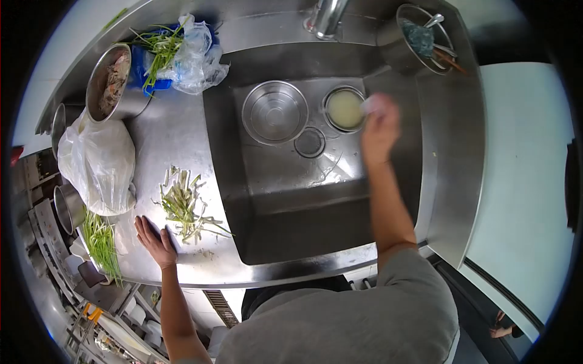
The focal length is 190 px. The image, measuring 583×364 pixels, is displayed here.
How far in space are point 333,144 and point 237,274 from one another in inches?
21.48

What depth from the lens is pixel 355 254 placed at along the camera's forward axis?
46.8 centimetres

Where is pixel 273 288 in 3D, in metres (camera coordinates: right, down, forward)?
(-0.051, 0.258, 0.417)

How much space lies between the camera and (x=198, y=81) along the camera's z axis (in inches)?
11.62

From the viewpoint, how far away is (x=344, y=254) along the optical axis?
464mm

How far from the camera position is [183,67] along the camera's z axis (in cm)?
23.8

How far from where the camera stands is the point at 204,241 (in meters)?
0.41

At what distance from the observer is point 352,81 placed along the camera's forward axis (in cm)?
60.3

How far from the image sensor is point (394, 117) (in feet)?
0.95

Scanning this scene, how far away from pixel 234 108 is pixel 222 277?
0.55 m

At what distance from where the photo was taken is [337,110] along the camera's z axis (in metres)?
0.57

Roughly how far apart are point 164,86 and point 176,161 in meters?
0.17

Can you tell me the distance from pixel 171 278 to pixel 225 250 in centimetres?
18.0

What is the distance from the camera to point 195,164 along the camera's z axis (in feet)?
1.18

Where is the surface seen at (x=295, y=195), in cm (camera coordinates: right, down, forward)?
(0.4, 3.4, 71.7)

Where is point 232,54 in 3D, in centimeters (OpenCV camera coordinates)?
(-19.9, -43.2, 46.8)
